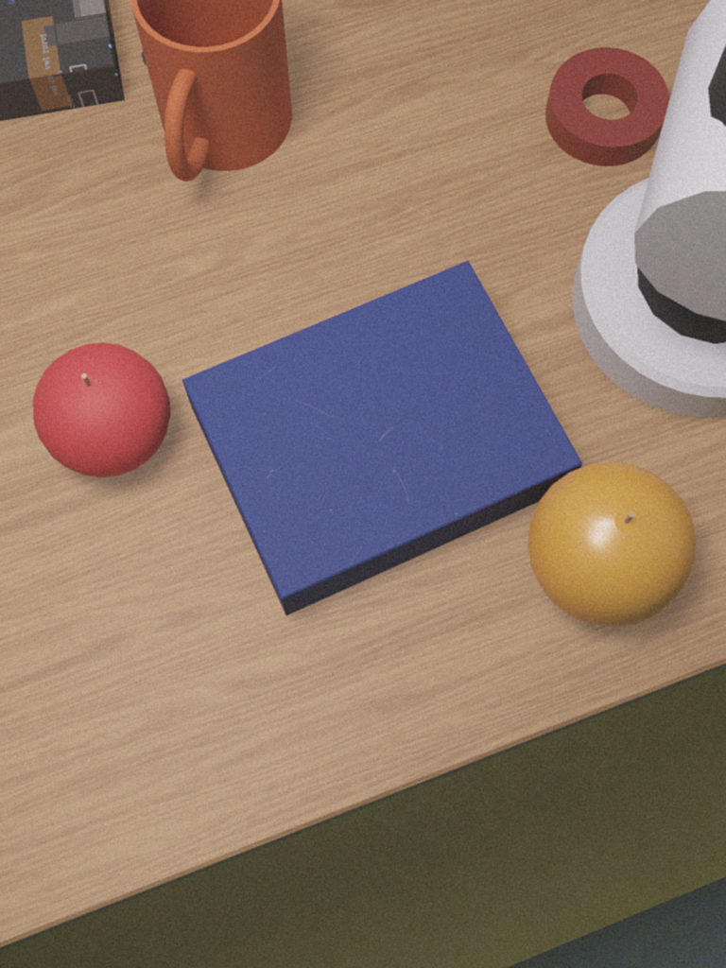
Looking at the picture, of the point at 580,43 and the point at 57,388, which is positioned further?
the point at 580,43

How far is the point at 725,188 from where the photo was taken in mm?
468

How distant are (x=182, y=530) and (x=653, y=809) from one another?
78.3 centimetres

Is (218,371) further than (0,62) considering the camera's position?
No

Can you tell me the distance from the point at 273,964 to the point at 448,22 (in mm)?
889

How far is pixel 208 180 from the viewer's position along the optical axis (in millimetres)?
684

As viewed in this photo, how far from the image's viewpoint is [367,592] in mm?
603

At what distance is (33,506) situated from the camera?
61.8 cm

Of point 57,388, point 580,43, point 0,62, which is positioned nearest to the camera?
point 57,388

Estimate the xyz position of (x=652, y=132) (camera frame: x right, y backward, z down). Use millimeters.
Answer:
(165, -672, -200)

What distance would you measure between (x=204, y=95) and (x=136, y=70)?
11.1cm

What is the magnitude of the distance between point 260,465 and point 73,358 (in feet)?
0.35

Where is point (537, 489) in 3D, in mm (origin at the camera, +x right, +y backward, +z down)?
(87, -593, 3)

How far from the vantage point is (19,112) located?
2.273ft

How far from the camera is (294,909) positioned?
1184 millimetres

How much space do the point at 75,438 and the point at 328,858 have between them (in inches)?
29.63

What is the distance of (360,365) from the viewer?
60.4 centimetres

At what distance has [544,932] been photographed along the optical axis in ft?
3.86

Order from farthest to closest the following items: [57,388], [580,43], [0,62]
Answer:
[580,43], [0,62], [57,388]

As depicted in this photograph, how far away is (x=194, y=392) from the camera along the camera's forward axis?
1.964 ft

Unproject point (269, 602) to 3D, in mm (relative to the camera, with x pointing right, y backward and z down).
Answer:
(-47, -601, 60)

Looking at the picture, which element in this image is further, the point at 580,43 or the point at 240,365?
the point at 580,43

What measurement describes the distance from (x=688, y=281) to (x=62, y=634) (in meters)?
0.35
